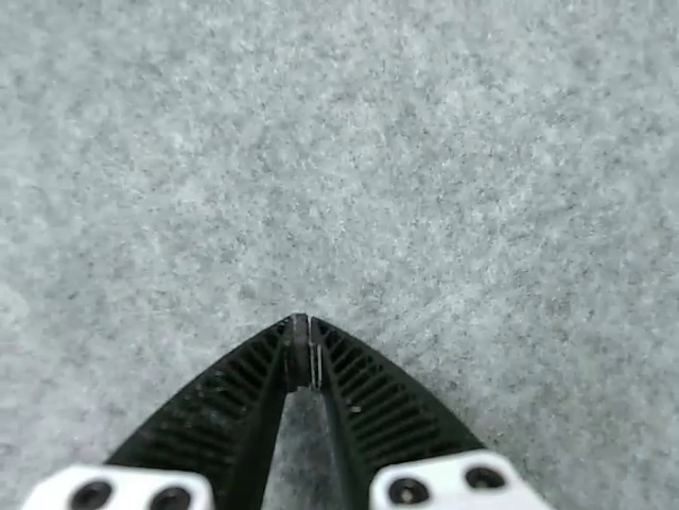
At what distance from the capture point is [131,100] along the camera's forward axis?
138 mm

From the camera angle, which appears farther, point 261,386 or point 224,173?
point 224,173

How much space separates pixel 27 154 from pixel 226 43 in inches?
2.53

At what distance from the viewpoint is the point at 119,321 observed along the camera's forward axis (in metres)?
0.130

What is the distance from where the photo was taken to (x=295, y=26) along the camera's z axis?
0.469 feet

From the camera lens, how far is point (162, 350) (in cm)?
13.0

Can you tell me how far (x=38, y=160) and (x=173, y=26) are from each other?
5.4 centimetres

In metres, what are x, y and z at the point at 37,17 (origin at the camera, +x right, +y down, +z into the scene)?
(-0.084, -0.067, 0.140)

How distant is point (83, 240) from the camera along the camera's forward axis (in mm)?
132

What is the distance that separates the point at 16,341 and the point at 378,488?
0.105m

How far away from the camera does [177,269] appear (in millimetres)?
132

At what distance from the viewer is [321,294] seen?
13.4 cm

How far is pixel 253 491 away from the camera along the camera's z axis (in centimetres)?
9.3

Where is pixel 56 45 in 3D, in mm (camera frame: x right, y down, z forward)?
(-78, -59, 139)

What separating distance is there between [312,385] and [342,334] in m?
0.016

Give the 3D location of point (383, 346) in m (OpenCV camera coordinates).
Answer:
(0.016, 0.027, 0.133)

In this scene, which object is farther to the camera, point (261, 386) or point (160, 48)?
point (160, 48)

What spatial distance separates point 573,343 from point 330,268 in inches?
2.80

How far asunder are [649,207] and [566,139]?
0.031 m

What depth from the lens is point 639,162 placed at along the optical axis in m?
0.142
